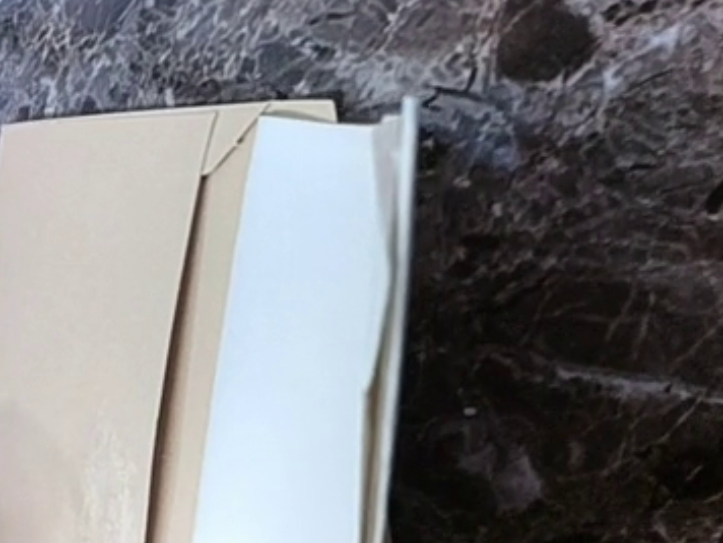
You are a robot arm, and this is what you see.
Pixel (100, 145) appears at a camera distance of 0.163 meters.
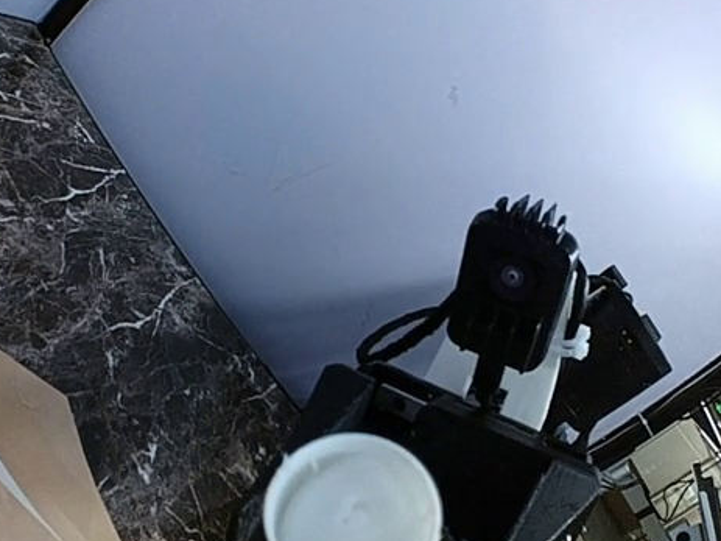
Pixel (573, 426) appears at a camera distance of 0.239 meters.
